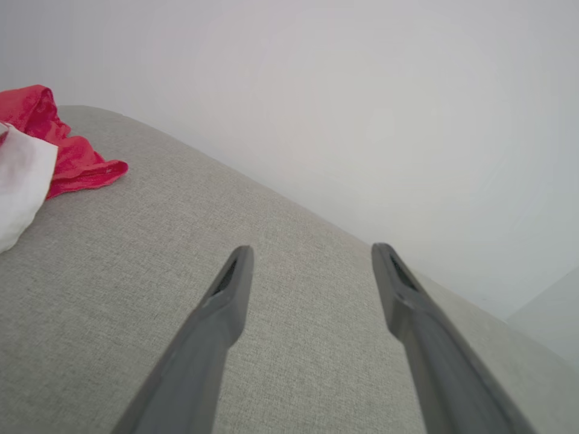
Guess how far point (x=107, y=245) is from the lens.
About 24.7 centimeters.
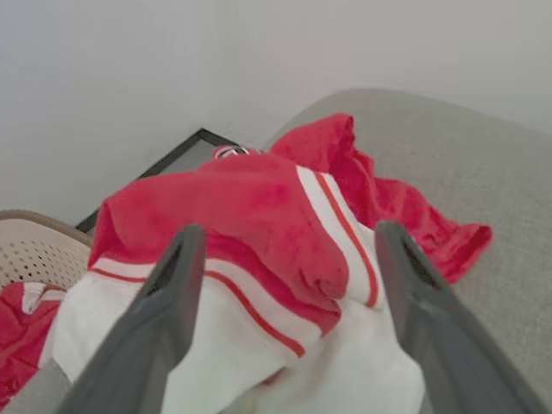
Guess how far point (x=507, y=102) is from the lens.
About 47.2 centimeters.
